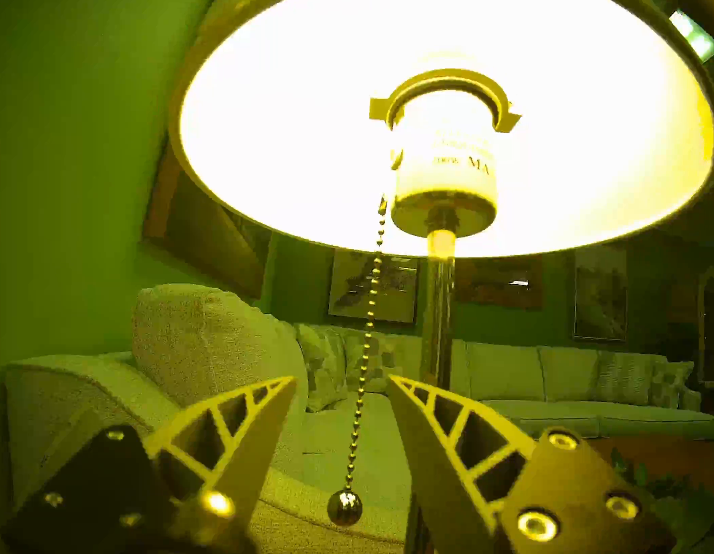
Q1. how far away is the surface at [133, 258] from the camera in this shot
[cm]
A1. 66.3 cm

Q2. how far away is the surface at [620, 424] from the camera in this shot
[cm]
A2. 190.7 cm

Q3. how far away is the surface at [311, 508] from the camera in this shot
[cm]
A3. 36.4 cm

